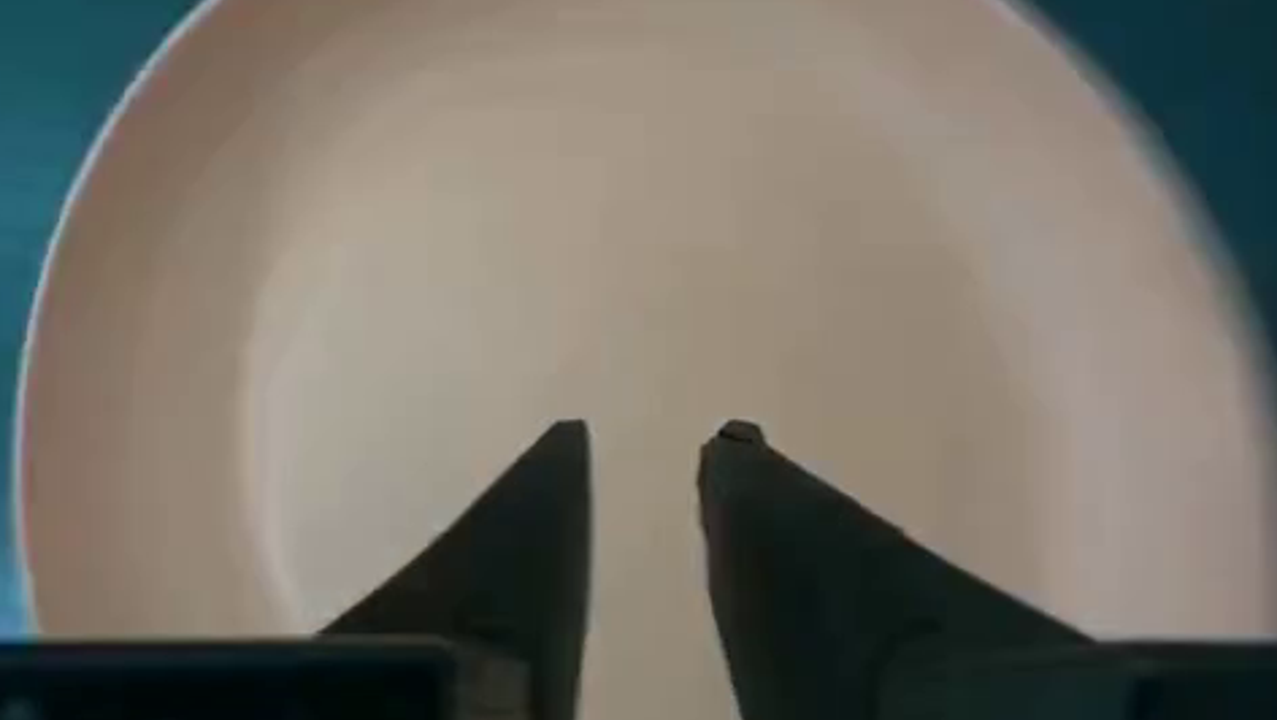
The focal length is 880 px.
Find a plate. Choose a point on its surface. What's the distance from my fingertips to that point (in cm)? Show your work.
Where the fingertips would meet: pixel (645, 461), depth ≈ 11.0 cm
Plate: pixel (601, 144), depth ≈ 15.8 cm
Ahead = object depth - fingertip depth = 15.8 - 11.0 = 4.8 cm
Right of the fingertips ≈ -0.3 cm
Down from the fingertips ≈ -4.9 cm
Total distance = √(ahead² + right² + down²) = √(4.8² + (-0.3)² + (-4.9)²) = 6.9 cm
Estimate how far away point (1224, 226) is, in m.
0.122
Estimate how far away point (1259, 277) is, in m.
0.121
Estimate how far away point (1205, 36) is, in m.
0.122
